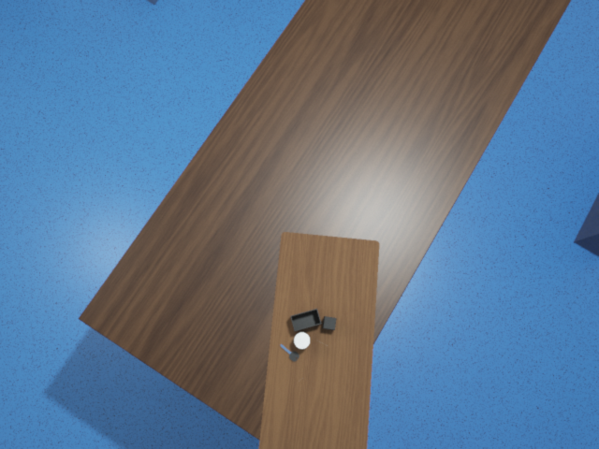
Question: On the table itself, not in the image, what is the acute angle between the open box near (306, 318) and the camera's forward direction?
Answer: 70 deg.

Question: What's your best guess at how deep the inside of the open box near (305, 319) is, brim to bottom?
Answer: 33 millimeters.

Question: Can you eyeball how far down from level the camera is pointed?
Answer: 77 deg.

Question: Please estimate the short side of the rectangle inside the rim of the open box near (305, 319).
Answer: 33 millimeters.

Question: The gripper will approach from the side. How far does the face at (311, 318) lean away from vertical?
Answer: 89 deg.

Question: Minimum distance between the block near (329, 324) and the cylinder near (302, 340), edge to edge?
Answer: 38 millimeters.

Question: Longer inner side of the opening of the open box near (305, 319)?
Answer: 61 millimeters.

